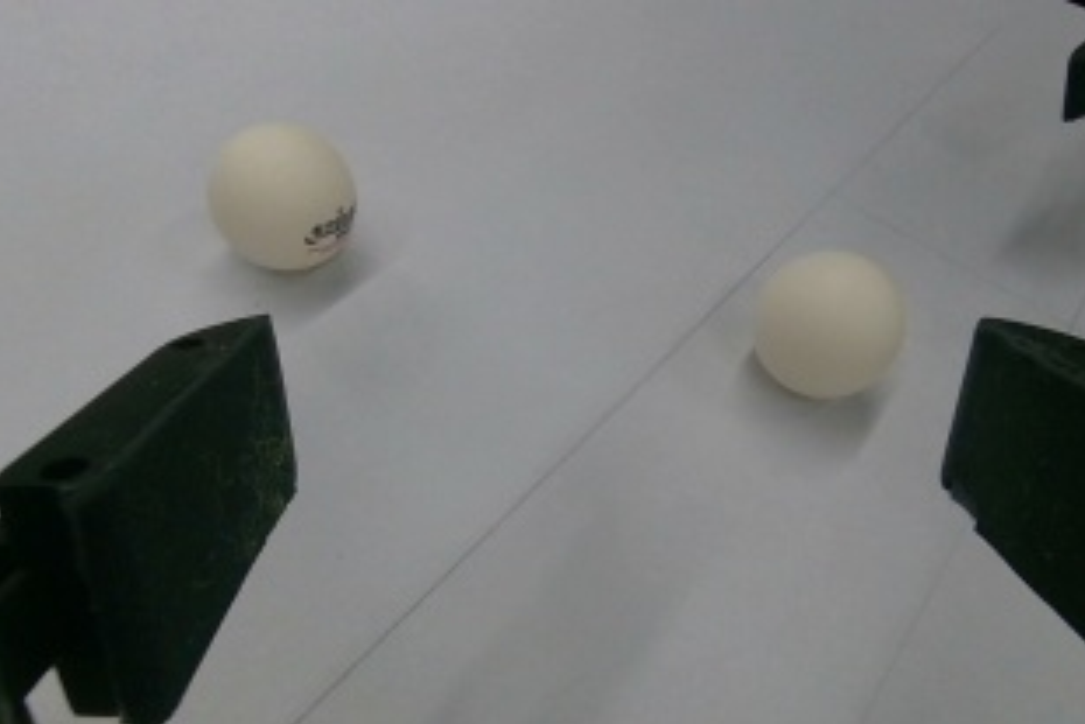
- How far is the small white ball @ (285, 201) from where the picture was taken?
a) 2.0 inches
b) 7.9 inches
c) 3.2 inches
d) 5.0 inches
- b
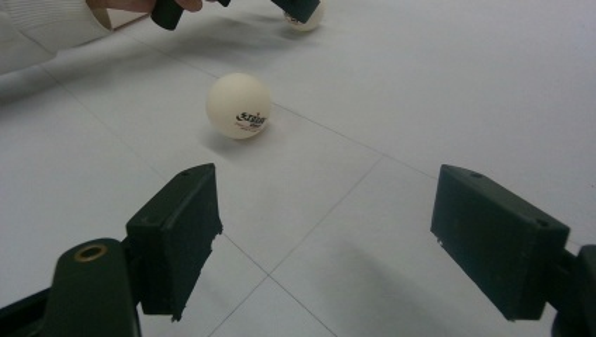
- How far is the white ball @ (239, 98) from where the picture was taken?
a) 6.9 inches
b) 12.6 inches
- a
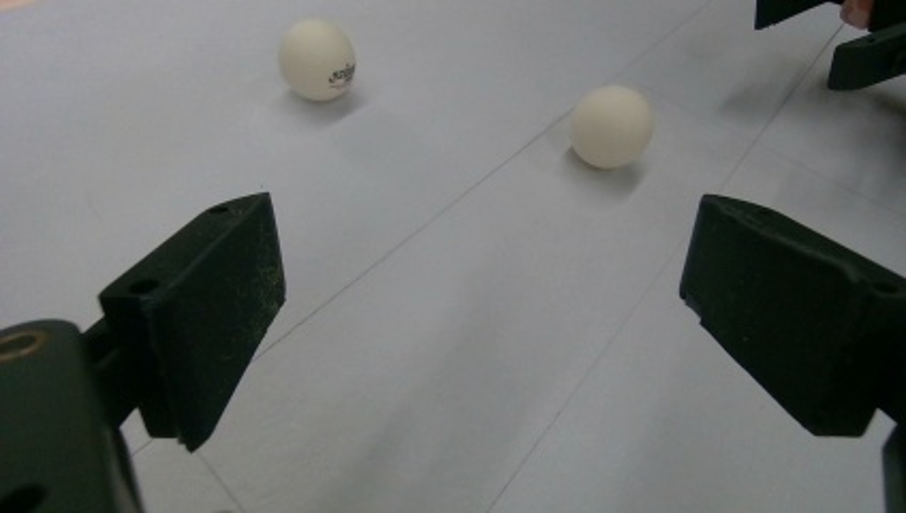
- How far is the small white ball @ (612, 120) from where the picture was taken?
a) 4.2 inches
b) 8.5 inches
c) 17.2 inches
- b
